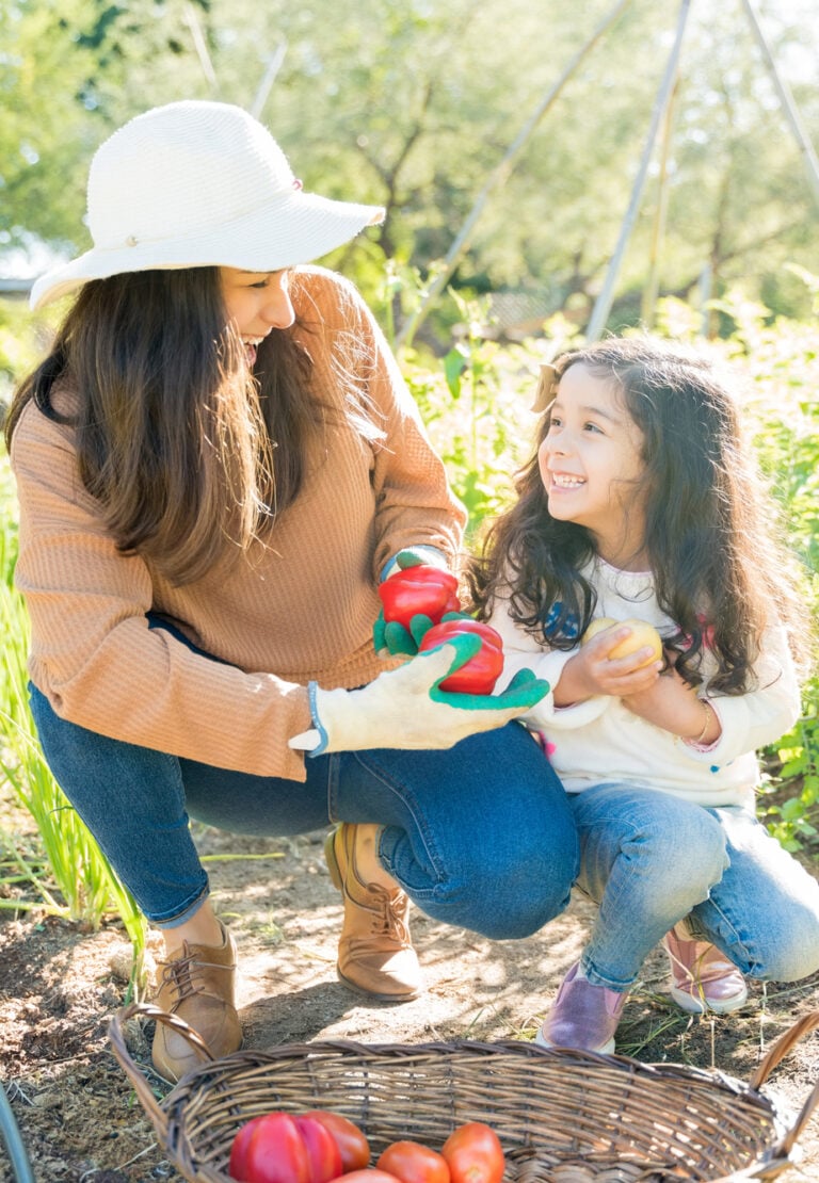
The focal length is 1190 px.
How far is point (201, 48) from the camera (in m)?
5.020
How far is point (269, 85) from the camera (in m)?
4.785
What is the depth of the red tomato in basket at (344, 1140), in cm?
131.0
